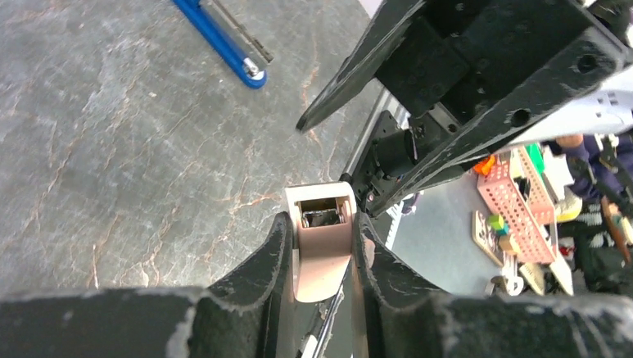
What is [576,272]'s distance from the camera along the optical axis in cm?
330.0

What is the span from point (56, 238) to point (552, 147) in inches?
61.10

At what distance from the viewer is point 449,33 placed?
0.183 metres

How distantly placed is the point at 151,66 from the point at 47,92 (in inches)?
3.49

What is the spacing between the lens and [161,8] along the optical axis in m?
0.357

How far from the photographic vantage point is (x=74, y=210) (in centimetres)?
26.4

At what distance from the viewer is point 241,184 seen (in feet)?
1.216

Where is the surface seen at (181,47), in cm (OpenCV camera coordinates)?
(-13.7, -13.4, 36.2)

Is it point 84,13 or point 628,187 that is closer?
point 84,13

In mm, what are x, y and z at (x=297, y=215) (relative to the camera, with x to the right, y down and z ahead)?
(-7, 14, 136)

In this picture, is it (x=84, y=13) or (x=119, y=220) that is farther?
(x=84, y=13)

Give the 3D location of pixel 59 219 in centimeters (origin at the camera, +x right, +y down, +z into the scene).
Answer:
(-18.2, 2.9, 25.6)

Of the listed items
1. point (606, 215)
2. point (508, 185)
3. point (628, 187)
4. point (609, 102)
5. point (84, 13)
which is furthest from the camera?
point (606, 215)

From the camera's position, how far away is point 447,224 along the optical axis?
0.666m

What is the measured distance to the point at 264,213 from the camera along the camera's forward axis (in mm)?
381

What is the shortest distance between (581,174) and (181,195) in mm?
1471

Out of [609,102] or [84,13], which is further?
[609,102]

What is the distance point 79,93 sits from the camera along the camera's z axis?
0.937ft

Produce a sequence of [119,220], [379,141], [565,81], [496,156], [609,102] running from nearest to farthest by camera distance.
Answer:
[565,81] < [119,220] < [609,102] < [379,141] < [496,156]

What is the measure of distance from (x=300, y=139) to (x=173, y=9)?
0.196m

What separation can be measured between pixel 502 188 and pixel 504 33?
695mm

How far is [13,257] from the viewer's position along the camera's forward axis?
23.5 centimetres

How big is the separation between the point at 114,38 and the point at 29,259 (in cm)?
19.3
